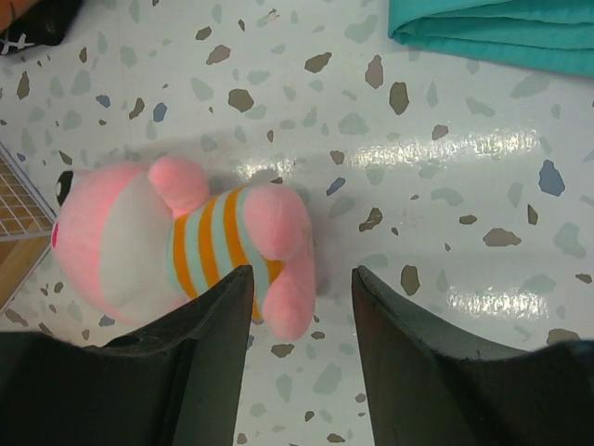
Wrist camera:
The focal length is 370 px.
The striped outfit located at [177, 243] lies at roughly 214 millimeters from the camera.
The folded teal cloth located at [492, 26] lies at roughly 204 millimeters from the camera.
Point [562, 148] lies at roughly 211 millimeters from the camera.
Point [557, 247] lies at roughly 217 millimeters from the camera.
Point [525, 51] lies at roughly 205 millimeters from the camera.
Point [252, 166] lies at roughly 269 millimeters from the camera.
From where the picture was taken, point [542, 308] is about 223 millimeters away.
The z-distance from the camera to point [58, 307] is 340 millimeters.
